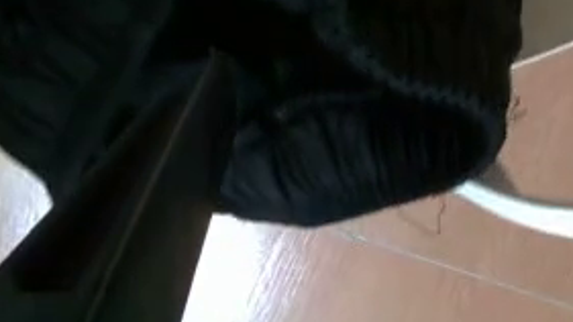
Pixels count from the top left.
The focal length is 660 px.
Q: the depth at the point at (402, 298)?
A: 646 mm
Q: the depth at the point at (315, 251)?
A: 630 mm
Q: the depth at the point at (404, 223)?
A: 617 mm
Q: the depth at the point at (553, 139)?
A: 577 mm
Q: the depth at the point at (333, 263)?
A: 634 mm
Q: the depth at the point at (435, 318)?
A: 654 mm
